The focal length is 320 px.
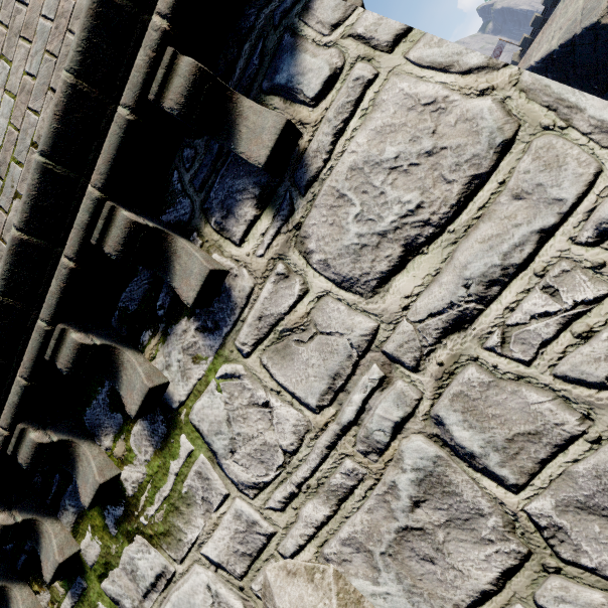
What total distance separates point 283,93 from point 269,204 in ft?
2.25

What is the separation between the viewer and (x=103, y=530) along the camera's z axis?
289 cm

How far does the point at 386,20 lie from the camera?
1833 millimetres

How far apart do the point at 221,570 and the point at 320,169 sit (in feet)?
9.47

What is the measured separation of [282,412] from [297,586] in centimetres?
109

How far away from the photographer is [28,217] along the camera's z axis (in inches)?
87.3

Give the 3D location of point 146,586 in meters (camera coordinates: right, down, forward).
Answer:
(-1.30, 2.33, 2.72)

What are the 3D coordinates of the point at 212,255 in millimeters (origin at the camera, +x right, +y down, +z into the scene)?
(-638, -344, 2269)

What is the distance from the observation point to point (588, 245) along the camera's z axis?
1.46m

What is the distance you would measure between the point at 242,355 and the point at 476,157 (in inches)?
71.4

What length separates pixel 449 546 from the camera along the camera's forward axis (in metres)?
1.78

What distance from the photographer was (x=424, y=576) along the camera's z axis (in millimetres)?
1842

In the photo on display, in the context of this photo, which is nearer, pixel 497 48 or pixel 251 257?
pixel 251 257

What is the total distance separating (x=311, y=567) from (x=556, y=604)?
4.33 feet

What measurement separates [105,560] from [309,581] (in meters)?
2.03

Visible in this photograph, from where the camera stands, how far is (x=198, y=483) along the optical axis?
2.44m

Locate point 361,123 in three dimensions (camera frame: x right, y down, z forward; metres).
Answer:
(0.33, -1.03, 1.82)

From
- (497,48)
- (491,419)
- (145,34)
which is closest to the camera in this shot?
(491,419)

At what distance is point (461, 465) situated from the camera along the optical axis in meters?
1.73

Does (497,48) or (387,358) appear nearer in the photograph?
(387,358)

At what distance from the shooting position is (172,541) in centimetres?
258

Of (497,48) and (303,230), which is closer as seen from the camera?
(303,230)

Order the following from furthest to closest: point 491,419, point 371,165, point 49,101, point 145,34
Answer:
point 49,101, point 145,34, point 371,165, point 491,419
